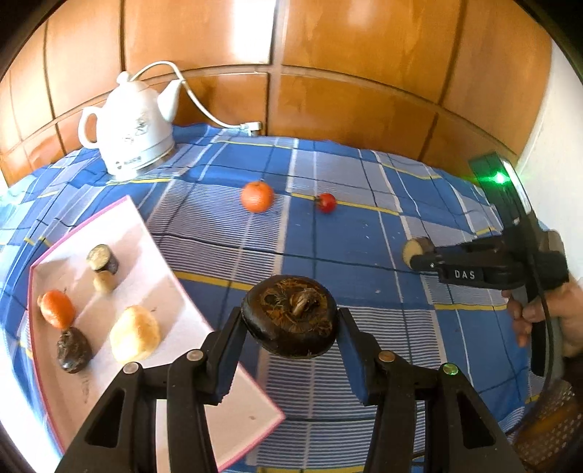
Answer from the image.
If the picture were gradually cropped from its right side, which of the white electric kettle or the dark round fruit located at x=290, y=312 would survive longer? Answer: the white electric kettle
Is the claim 'the white electric kettle is not on the right side of the photo' correct? Answer: yes
Rotate this image 180 degrees: would the white electric kettle then appear lower than the red tomato located at x=324, y=201? Answer: yes
